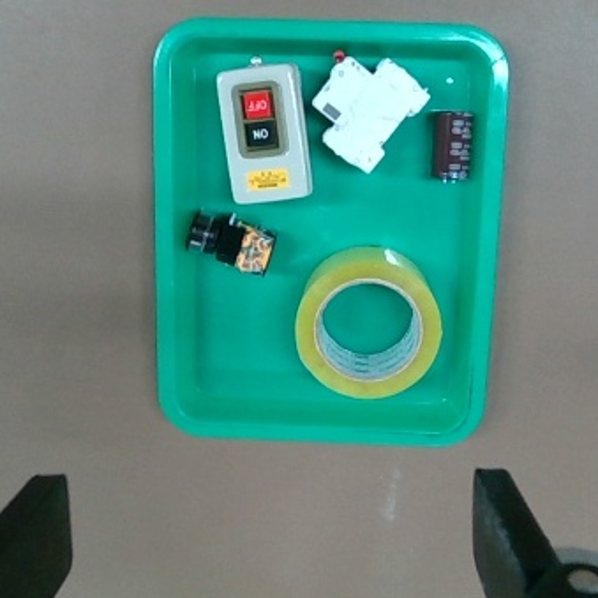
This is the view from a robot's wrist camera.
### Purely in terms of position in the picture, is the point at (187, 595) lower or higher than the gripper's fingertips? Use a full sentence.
The point at (187, 595) is lower in the picture.

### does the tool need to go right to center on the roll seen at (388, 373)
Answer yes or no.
yes

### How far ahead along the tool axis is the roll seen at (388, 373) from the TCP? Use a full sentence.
Moving straight along its axis, the tool tip reaches the level of the roll seen at (388, 373) after 36 centimeters.

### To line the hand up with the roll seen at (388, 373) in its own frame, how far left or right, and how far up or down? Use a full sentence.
The in-plane displacement from the gripper axis to the roll seen at (388, 373) amounts to 6 centimeters right and 8 centimeters down.

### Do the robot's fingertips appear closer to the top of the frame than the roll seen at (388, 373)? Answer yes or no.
No.

